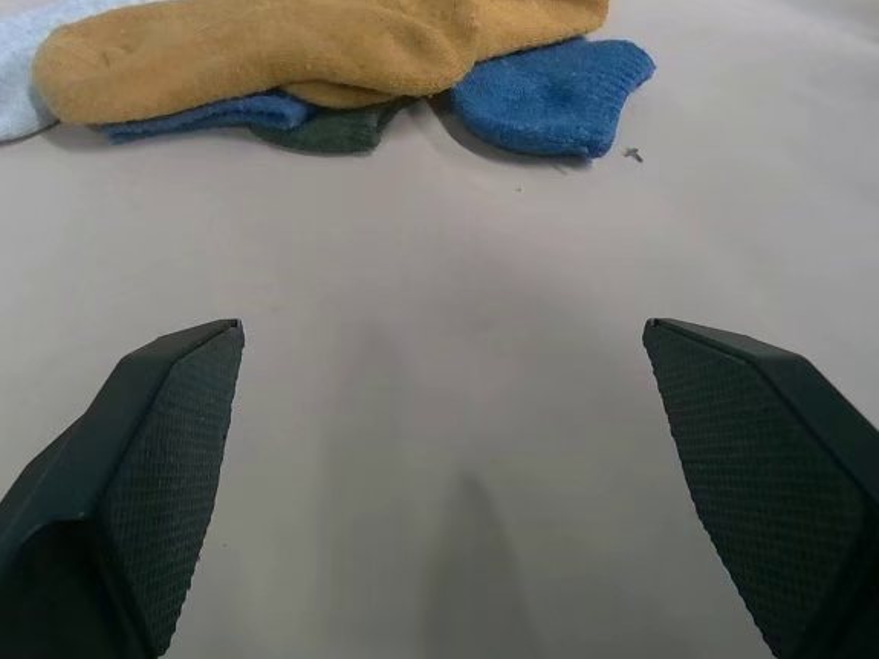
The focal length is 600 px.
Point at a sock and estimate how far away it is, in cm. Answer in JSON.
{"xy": [551, 100], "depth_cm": 23.6}
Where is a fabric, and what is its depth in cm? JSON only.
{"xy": [405, 17], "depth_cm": 23.1}
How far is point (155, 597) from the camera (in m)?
0.07
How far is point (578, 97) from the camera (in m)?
0.24
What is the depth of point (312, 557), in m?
0.13
